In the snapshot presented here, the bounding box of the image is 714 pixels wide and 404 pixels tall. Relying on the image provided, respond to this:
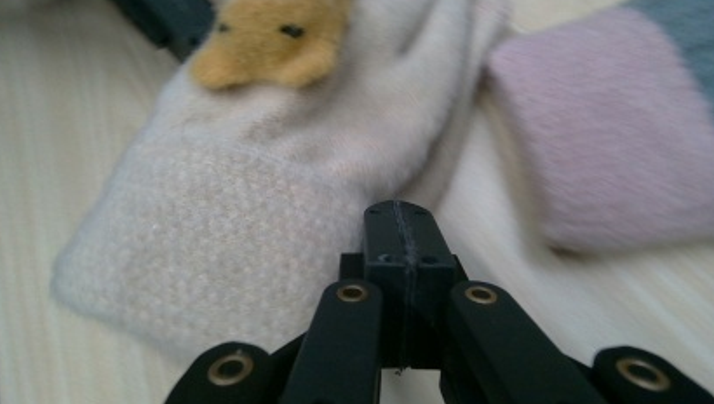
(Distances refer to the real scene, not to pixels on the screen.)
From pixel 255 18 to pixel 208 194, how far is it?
1.99 inches

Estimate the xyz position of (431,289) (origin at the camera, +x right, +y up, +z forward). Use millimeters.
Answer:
(14, -17, 72)

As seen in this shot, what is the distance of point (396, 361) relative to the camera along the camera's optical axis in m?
0.07

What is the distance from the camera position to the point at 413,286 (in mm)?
72

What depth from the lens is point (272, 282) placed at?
8.6 centimetres

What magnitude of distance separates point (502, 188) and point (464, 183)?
0.041ft

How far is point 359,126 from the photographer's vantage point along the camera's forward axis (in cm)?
12.2

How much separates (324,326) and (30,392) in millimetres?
128

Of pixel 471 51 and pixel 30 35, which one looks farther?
pixel 30 35

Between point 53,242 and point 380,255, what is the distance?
142 mm

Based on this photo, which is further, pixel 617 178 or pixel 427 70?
pixel 427 70

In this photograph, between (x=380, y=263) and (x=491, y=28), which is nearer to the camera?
(x=380, y=263)

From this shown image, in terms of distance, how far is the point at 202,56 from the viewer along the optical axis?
10.9cm

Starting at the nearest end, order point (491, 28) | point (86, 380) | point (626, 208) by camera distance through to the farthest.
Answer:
1. point (626, 208)
2. point (86, 380)
3. point (491, 28)

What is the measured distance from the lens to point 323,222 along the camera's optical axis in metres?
0.09

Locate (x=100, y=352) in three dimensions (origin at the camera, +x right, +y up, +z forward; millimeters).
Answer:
(-86, -50, 125)

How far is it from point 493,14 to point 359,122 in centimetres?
7.5

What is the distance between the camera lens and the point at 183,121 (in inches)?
4.25

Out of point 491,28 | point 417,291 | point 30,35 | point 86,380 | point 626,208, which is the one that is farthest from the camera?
point 30,35

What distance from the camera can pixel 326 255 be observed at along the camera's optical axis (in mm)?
90

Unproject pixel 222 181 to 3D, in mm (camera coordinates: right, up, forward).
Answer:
(-38, 6, 106)

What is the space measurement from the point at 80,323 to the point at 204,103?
9.0 centimetres

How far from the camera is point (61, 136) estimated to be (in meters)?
0.17
